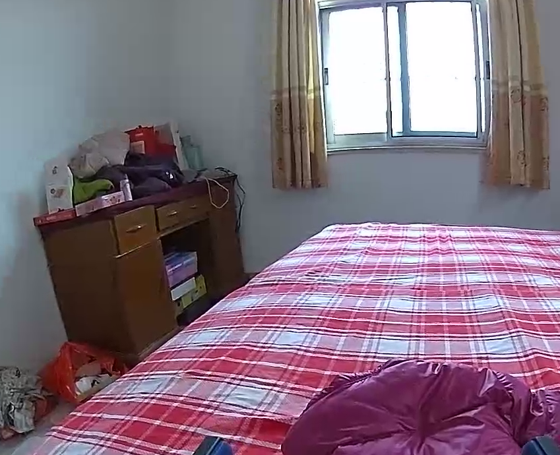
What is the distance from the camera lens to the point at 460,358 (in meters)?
0.472

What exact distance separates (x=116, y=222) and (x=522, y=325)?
1458 mm

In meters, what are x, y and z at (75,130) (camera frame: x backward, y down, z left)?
(-1.846, -0.541, 1.042)

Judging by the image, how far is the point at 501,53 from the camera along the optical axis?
1728 mm

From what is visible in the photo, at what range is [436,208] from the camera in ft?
6.787

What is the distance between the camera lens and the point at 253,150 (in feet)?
7.839

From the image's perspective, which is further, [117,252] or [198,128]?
[198,128]

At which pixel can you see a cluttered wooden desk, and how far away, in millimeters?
[134, 265], 1628 millimeters

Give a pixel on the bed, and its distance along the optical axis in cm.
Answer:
[503,298], 65.1 cm

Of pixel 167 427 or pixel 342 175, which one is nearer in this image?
pixel 167 427

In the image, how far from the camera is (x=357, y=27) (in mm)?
2151

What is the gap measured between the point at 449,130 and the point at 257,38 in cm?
122.8

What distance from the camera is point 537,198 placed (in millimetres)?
1825

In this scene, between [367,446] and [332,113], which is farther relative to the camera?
[332,113]

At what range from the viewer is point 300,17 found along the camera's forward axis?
2.097 metres

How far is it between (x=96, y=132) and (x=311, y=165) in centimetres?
118.1

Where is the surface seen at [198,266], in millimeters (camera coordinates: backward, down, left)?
(-2269, 199, 462)

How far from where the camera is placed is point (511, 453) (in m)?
0.225

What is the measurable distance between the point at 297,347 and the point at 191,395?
172 mm
